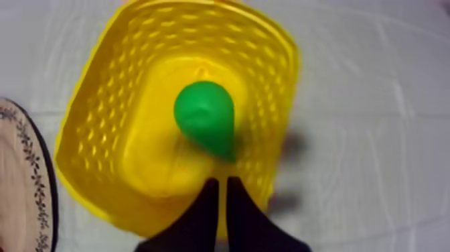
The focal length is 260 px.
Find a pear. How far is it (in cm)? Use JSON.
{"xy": [205, 118], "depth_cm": 25.5}
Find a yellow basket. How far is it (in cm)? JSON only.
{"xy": [100, 134], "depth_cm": 24.2}
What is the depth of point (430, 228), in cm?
29.9
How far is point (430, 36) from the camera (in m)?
0.391
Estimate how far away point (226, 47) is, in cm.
29.3
